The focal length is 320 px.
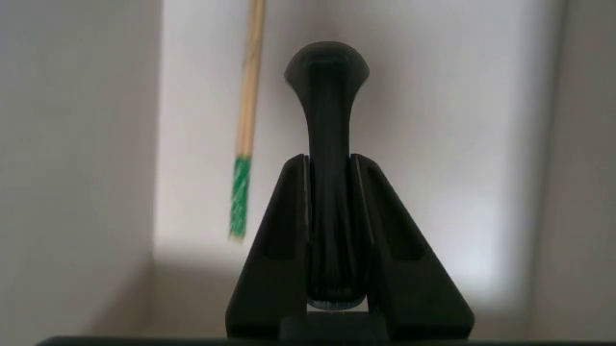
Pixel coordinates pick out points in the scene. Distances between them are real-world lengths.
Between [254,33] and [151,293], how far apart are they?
0.868ft

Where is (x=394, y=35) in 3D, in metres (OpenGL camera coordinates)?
(0.069, 0.109, -0.249)

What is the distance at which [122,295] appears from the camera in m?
0.27

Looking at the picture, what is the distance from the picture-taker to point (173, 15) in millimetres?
285

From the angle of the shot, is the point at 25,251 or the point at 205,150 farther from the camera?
the point at 205,150

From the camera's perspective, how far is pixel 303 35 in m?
0.27

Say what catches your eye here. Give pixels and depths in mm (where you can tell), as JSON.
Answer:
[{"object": "spoon", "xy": [325, 78]}, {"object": "chopsticks", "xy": [248, 114], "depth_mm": 279}]

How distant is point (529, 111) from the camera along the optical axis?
0.749ft

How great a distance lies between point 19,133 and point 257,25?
0.609ft

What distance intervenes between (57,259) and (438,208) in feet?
0.92

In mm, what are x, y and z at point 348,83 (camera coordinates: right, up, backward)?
(19, 41, -144)

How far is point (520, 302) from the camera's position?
23.3cm

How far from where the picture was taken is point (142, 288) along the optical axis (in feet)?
0.97

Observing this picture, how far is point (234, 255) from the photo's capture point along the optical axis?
0.29 m

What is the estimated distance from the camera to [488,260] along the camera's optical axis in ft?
0.79

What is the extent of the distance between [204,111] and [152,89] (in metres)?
0.05
